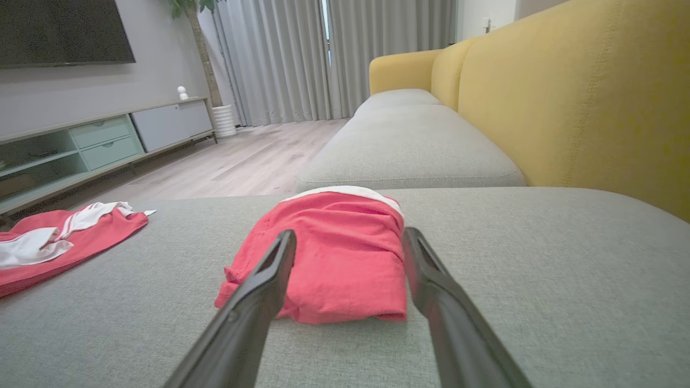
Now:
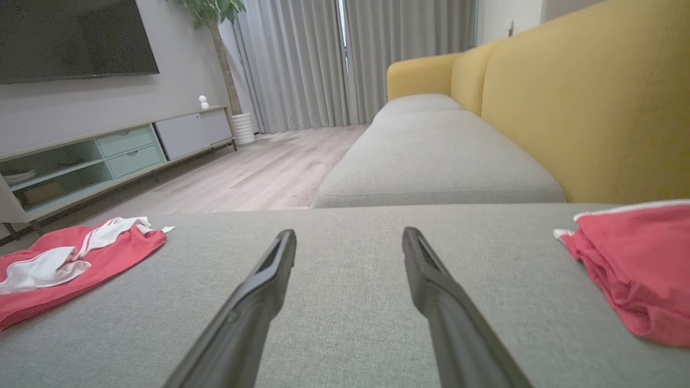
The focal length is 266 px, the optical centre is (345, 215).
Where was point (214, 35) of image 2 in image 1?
[194, 24]
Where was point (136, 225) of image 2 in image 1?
[117, 208]
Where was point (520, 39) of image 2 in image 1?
[493, 37]
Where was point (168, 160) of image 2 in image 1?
[146, 152]
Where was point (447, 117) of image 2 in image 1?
[424, 111]
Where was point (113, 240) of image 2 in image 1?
[94, 222]
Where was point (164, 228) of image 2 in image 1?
[145, 211]
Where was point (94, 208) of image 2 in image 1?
[68, 201]
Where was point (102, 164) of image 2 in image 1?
[76, 155]
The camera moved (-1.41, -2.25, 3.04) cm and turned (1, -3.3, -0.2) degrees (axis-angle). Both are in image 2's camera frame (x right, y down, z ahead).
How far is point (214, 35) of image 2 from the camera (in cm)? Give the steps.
Same point in image 1: (194, 24)
Lens distortion: small
Corrected for the turn = (194, 24) rotated by (-1, 3.3, 0.2) degrees = (216, 36)
Parallax in x = 216 − 214 = 2 px, too small to triangulate
Depth ≈ 284.8 cm
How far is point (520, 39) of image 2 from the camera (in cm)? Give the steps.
Same point in image 1: (493, 37)
Lens distortion: small
Corrected for the turn = (493, 37) rotated by (-1, 3.3, 0.2) degrees = (512, 38)
Parallax in x = 512 − 520 = -8 px, too small to triangulate
Depth ≈ 91.8 cm
